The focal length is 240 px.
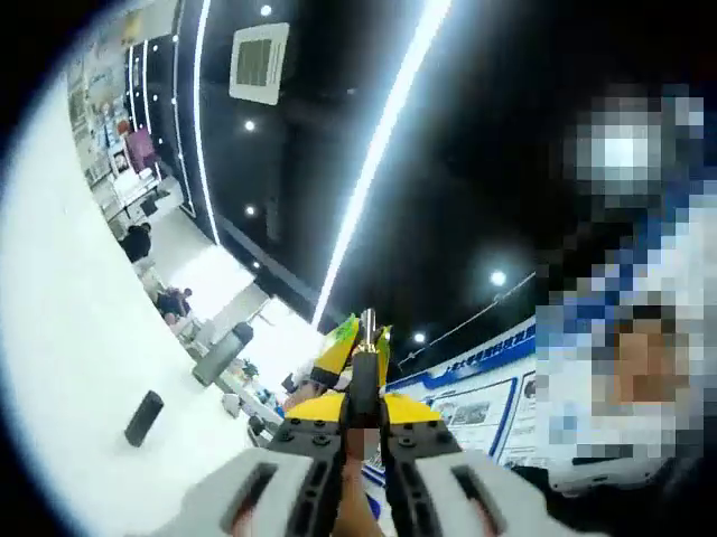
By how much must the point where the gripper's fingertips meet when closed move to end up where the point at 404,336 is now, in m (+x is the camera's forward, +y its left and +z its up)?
(3.393, -0.650, -0.757)

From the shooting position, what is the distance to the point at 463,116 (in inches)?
54.93

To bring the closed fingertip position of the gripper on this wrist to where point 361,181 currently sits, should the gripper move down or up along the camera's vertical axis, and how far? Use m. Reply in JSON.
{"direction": "up", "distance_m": 0.930}

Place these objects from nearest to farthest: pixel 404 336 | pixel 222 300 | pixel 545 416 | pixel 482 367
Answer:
pixel 545 416
pixel 482 367
pixel 404 336
pixel 222 300

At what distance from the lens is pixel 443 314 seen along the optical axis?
2.845m

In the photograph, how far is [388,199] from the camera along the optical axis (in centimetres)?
227.2

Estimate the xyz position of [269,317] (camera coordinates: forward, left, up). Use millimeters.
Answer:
(4629, 1941, -704)

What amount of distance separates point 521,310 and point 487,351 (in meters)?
0.571

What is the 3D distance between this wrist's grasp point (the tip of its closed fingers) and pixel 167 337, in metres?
0.779

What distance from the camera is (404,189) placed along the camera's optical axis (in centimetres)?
210.8

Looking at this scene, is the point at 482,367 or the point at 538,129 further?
the point at 482,367

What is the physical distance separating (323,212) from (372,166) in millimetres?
1209

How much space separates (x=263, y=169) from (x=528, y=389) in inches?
152.46

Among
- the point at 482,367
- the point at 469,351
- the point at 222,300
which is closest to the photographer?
the point at 482,367

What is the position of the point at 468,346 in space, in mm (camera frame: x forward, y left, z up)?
(2798, -1389, -823)

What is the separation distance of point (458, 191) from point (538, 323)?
1.382 metres

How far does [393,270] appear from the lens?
282.3 centimetres

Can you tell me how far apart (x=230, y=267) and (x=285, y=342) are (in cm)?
213.8

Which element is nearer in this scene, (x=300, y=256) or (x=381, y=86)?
(x=381, y=86)

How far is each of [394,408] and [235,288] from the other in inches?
207.60

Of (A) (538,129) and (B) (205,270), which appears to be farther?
(B) (205,270)

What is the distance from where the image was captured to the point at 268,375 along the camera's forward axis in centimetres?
394.7

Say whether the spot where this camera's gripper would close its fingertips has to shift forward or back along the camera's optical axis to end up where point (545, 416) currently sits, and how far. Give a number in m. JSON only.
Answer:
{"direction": "forward", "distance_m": 0.875}

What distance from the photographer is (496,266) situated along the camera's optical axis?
2063 mm

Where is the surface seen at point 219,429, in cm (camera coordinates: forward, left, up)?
(30.6, 25.8, -26.2)

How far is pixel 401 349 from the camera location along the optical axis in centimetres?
378.1

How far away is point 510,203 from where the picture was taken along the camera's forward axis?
1.635 metres
